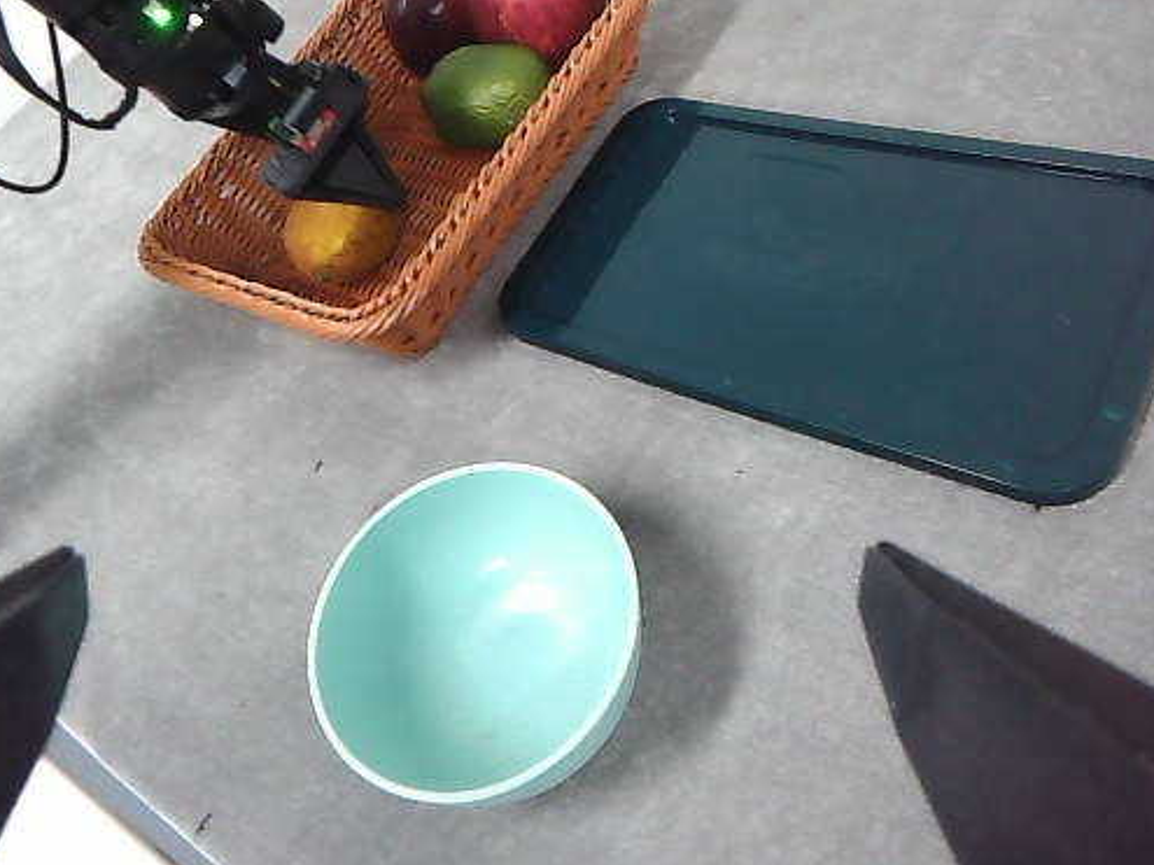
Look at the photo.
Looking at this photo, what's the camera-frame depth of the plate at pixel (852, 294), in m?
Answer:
About 0.444 m.
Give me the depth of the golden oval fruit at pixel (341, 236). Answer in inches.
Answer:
About 20.9 in.
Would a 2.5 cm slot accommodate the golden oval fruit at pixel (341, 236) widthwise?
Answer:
No.
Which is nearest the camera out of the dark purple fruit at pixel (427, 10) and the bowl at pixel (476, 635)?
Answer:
The bowl.
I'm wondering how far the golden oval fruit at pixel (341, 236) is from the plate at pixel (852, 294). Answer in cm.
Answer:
About 24.5 cm.
